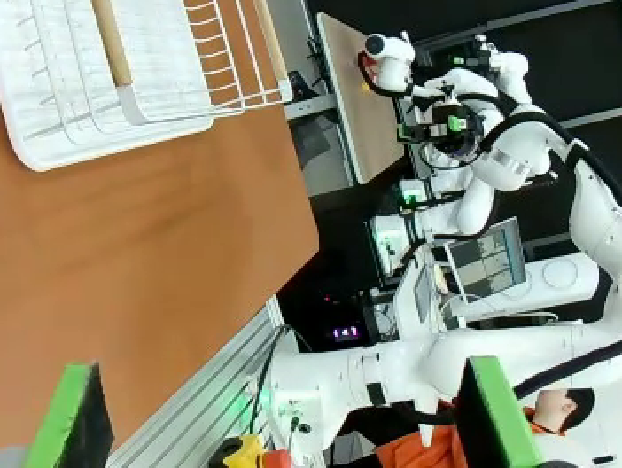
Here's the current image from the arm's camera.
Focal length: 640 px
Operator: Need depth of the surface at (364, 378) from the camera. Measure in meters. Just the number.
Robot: 1.098
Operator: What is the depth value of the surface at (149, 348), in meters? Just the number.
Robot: 0.651
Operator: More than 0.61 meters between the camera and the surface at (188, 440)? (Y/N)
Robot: Y
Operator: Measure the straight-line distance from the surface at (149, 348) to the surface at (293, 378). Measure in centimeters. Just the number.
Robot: 50.8
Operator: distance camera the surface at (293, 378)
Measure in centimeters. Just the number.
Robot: 112.1
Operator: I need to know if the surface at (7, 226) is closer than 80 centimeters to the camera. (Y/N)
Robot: Y
